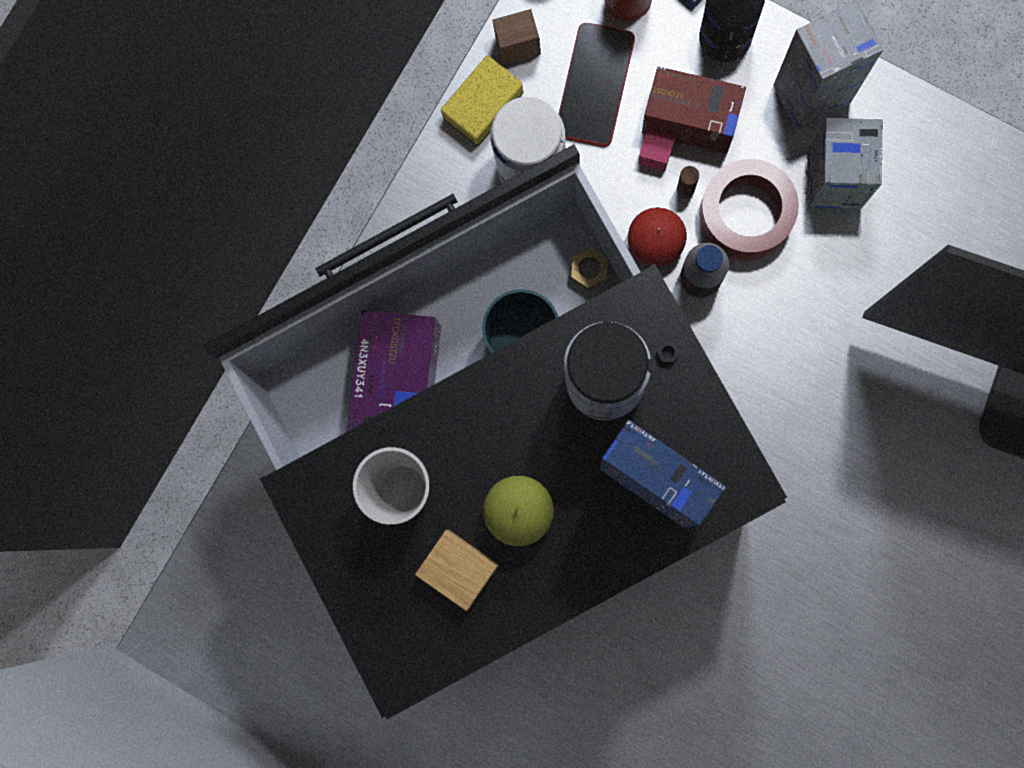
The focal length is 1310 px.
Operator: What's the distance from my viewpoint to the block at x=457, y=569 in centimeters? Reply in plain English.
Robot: The depth is 125 centimeters.
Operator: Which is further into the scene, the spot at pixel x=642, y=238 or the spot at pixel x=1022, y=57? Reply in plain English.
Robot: The spot at pixel x=1022, y=57 is further away.
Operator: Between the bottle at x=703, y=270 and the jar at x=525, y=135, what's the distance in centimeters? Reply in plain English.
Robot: About 26 centimeters, straight-line.
